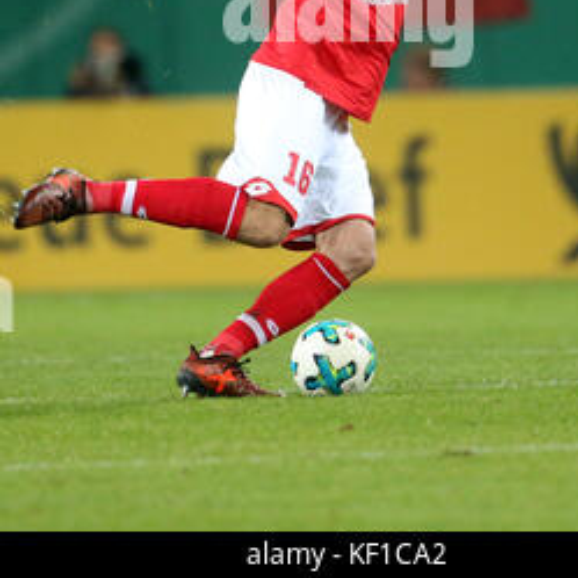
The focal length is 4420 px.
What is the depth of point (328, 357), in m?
14.352
